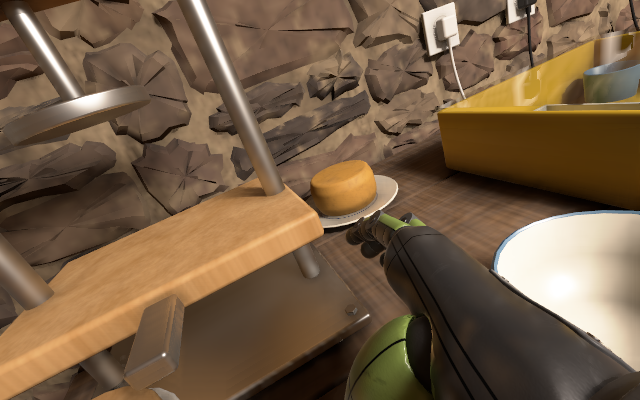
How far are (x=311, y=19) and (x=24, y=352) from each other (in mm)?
572

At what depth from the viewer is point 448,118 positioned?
1.473 ft

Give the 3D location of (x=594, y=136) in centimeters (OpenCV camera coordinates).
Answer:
(26.9, -6.2, 28.6)

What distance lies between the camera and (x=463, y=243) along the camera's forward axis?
327 millimetres

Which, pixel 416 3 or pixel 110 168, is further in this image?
pixel 416 3

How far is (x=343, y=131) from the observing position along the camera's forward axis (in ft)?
2.036

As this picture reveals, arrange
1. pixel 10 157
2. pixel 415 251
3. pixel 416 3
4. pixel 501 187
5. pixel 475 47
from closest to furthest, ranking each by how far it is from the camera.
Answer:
pixel 415 251 < pixel 501 187 < pixel 10 157 < pixel 416 3 < pixel 475 47

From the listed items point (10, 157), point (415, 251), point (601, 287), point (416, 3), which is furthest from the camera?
point (416, 3)

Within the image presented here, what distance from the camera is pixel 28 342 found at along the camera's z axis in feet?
0.654

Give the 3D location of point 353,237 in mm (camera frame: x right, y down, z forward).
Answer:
(25, 28, 214)

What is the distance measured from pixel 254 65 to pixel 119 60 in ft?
0.673

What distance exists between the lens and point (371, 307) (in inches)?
11.40

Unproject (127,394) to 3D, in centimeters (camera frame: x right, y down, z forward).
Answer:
(-11.4, 11.5, 17.3)

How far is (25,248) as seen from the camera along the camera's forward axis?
46.4 cm

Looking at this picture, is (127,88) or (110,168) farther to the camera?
(110,168)

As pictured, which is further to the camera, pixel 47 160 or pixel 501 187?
pixel 47 160

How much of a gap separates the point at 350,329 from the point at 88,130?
1.644 ft

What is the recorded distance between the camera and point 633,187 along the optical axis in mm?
276

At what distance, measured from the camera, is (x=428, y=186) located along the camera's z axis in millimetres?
474

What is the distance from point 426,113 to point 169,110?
0.527 meters

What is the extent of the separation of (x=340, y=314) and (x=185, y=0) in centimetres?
30.0

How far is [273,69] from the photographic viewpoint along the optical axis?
1.739ft

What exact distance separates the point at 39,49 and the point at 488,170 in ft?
1.639
